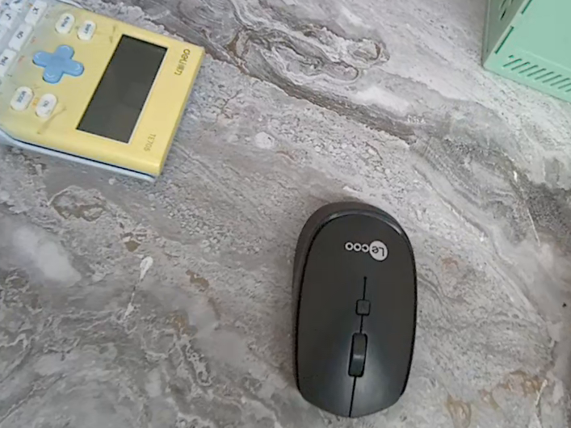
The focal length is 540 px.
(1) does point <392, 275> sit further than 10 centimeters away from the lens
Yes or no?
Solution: yes
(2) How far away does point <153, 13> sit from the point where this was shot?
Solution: 33 centimeters
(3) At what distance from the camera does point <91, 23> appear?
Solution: 30 centimeters
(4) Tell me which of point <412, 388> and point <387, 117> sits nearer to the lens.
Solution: point <412, 388>
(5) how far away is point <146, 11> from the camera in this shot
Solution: 33 centimeters
